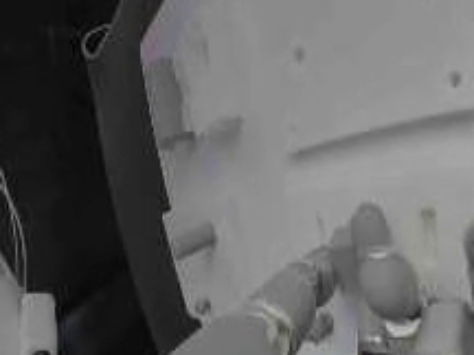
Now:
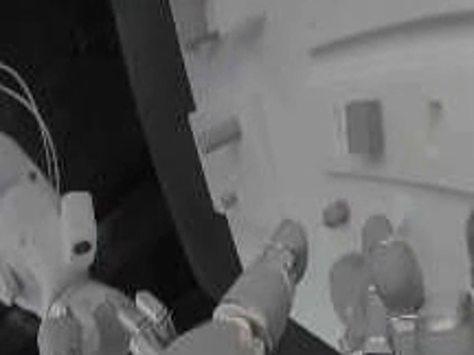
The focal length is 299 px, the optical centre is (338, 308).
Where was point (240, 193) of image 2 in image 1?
[214, 302]
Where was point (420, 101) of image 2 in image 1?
[410, 209]
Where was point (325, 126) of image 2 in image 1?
[306, 235]
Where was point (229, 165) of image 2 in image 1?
[203, 272]
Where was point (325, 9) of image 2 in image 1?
[306, 112]
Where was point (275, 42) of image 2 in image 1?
[252, 145]
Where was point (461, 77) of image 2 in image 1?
[455, 182]
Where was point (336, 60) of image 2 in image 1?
[318, 165]
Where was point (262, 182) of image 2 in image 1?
[238, 292]
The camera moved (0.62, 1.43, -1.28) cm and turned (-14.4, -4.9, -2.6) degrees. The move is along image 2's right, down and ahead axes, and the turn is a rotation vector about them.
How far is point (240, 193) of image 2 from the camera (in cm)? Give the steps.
Match in image 1: (214, 302)
Lens distortion: too large to triangulate
Depth: about 30.2 cm
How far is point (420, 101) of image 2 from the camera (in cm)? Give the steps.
Match in image 1: (410, 209)
Lens distortion: too large to triangulate
Depth: about 12.6 cm
